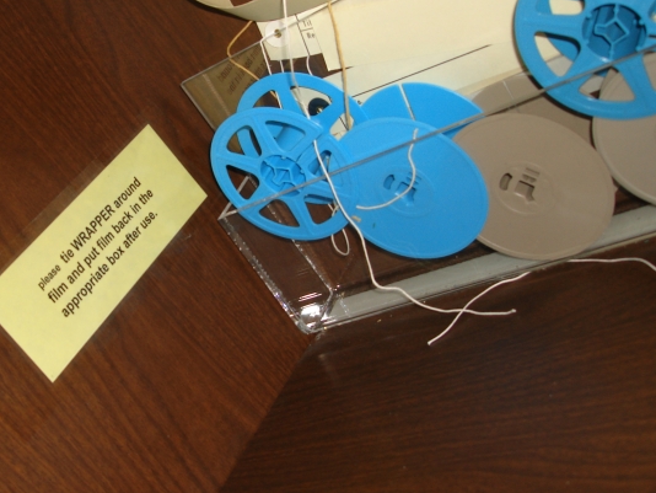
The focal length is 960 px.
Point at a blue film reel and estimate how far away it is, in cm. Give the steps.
Location: (417, 194)
Endpoints: (350, 130), (471, 242)
Size in pixels = sqrt((471 - 350)**2 + (242 - 130)**2) = 165 px
True size ~ 9.4 cm
Depth = focal length * true size / size in pixels = 960 * 9.4 / 165 = 54.7 cm
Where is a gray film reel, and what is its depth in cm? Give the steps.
Location: (538, 186)
Endpoints: (483, 119), (587, 246)
Size in pixels = sqrt((587 - 483)**2 + (246 - 119)**2) = 164 px
True size ~ 9.1 cm
Depth = focal length * true size / size in pixels = 960 * 9.1 / 164 = 53.3 cm
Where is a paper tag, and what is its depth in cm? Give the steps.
Location: (93, 252)
Endpoints: (17, 341), (175, 156)
Size in pixels = sqrt((175 - 17)**2 + (341 - 156)**2) = 243 px
True size ~ 12.8 cm
Depth = focal length * true size / size in pixels = 960 * 12.8 / 243 = 50.6 cm
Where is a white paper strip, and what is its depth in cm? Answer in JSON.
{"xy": [421, 19], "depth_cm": 53.6}
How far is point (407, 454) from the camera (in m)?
0.494
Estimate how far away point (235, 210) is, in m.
0.586
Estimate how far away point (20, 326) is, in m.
0.464
